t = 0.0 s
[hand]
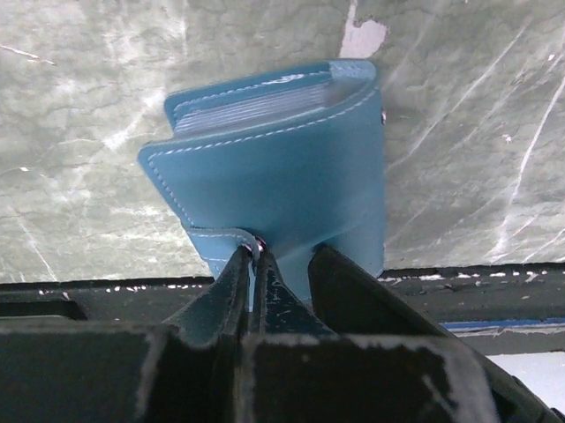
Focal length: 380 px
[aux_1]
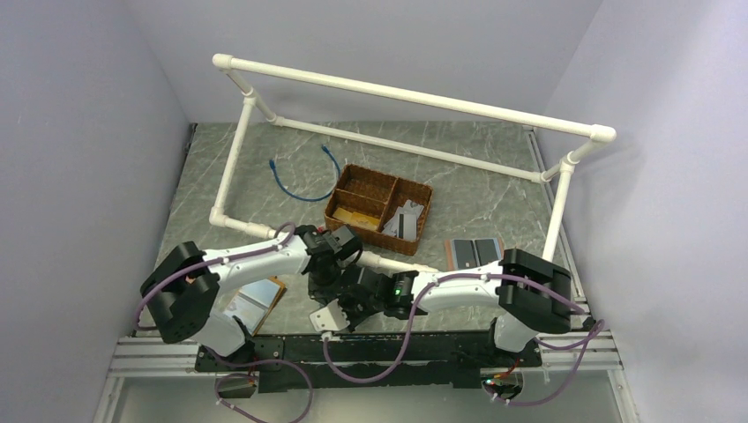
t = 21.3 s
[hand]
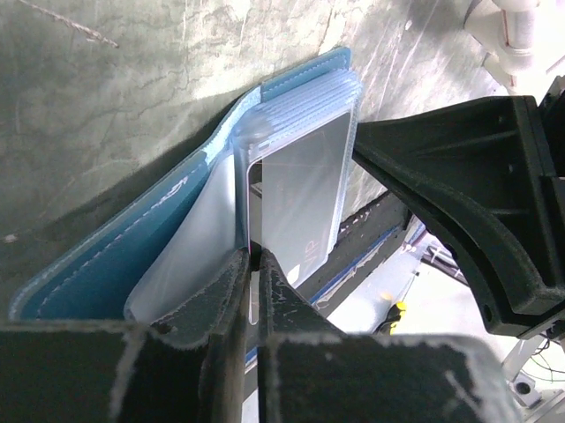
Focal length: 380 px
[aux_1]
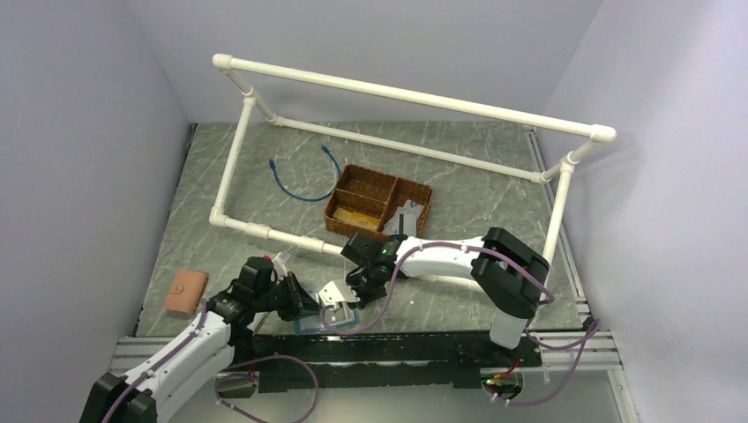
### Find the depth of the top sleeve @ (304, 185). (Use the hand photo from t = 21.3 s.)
149 mm

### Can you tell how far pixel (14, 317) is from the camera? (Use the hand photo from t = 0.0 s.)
216 mm

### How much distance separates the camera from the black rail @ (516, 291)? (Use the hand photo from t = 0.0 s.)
244 mm

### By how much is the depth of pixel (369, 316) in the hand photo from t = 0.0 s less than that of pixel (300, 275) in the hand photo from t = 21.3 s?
56 mm

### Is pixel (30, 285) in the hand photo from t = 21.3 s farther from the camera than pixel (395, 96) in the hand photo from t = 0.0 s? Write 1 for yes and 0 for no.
0

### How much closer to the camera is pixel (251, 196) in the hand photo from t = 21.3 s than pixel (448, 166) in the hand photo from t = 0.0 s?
38 mm

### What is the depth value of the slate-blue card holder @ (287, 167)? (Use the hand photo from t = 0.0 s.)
123 mm

